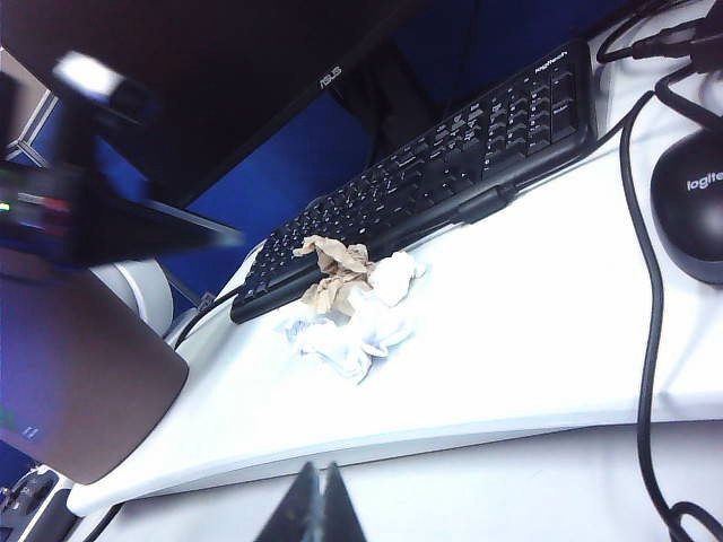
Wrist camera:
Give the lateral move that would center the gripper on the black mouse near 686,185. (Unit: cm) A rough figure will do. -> right by 13
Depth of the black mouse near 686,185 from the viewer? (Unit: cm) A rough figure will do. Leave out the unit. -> 21
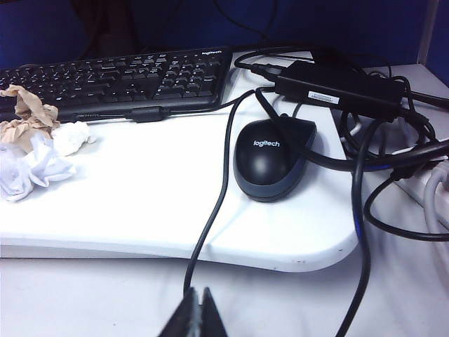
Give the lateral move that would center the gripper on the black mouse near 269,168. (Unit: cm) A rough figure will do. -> right by 4
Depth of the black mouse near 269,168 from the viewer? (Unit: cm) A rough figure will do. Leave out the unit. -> 23
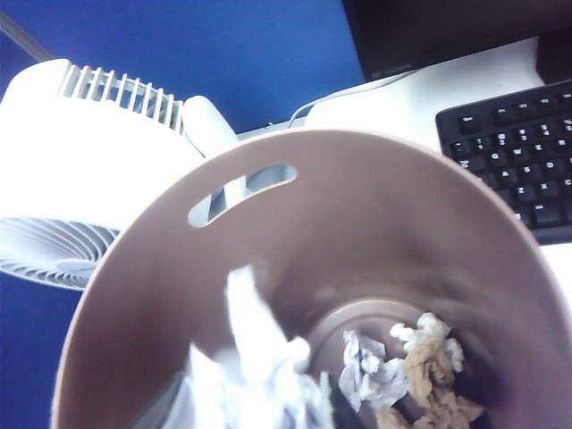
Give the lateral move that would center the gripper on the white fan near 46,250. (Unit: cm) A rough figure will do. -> left by 19
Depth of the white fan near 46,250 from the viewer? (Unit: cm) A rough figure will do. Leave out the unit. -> 33
